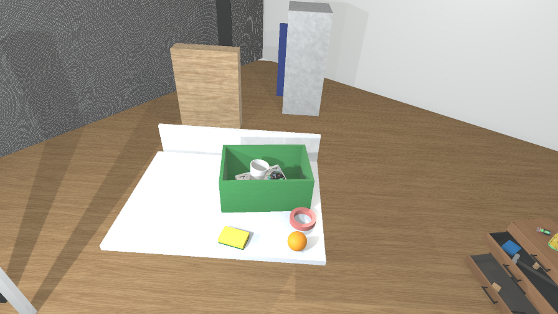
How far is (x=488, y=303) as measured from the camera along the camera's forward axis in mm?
2000

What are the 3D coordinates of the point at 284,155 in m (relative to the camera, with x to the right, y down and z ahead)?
(0.025, -0.007, 1.452)

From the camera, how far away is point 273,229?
1242 millimetres

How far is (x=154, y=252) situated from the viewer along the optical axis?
1150mm

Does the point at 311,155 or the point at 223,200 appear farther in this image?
the point at 311,155

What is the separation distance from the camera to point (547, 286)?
183.7 cm

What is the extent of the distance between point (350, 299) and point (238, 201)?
3.929ft

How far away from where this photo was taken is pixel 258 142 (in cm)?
166.5

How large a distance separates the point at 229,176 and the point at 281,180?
1.180ft

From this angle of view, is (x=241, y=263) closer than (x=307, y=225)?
No

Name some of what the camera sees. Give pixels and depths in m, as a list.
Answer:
- cup (260, 167): 1.382 m
- sponge (233, 237): 1.166 m

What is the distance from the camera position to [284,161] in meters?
1.473

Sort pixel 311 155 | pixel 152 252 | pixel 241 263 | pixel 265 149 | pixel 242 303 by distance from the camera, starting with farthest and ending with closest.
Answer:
pixel 241 263
pixel 242 303
pixel 311 155
pixel 265 149
pixel 152 252

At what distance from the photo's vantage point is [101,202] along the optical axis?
8.328 feet

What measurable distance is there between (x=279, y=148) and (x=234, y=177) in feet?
0.869

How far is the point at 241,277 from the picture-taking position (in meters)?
2.062

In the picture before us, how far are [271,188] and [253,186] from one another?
0.074m

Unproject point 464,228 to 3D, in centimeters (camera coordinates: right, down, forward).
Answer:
(152.0, 58.3, 251.2)
